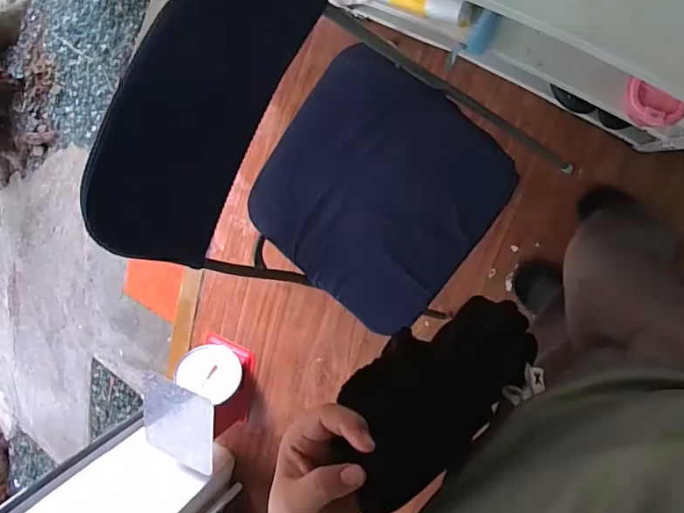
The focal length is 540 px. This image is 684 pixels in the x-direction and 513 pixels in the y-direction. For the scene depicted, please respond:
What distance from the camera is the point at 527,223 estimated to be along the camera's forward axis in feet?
3.712

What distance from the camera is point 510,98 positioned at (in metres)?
1.110

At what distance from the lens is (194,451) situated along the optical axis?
135.2cm

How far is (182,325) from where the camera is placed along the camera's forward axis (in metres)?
1.569

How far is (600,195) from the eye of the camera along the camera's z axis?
1.068 m

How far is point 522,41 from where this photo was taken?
734mm

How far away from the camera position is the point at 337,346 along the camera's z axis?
1388mm

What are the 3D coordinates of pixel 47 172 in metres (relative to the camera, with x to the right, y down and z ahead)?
(-1.355, -0.374, 2.152)

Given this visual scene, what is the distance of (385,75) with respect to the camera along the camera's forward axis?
0.831 m

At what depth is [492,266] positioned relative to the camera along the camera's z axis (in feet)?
3.841

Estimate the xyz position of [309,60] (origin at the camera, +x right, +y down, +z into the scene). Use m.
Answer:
(-0.100, -0.476, 1.279)
